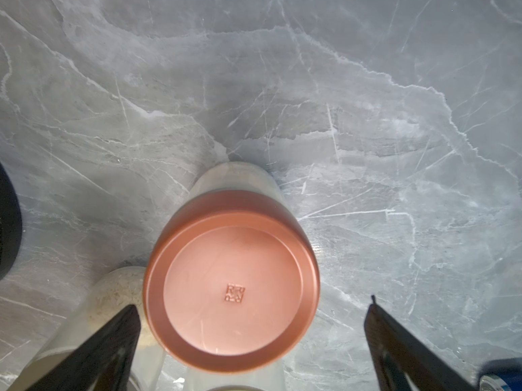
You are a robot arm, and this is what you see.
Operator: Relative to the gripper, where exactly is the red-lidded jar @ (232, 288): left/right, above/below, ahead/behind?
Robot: Left 0.4 inches, then up 0.0 inches, then forward 0.5 inches
